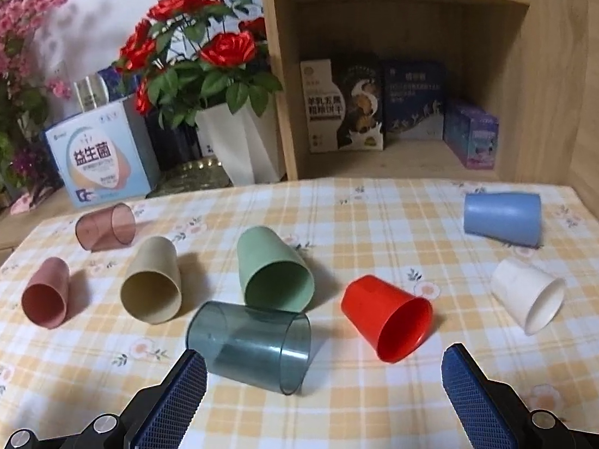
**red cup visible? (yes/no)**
Yes

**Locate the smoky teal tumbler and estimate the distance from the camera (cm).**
(251, 340), 24.8 cm

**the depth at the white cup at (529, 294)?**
Around 27.2 cm

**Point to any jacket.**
Not found

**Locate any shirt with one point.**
Shirt not found

